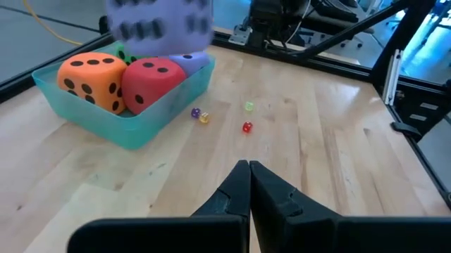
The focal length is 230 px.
gripper aperture needed for the red die @ (153, 74)? [meters] Format: JSON
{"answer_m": 0.096}
What depth does the camera see the purple die @ (160, 27) at? [meters] Format: JSON
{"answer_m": 0.251}
Can you estimate how far the shallow teal plastic tray @ (129, 130) is from the red die @ (153, 74)? [meters] Format: JSON
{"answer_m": 0.096}
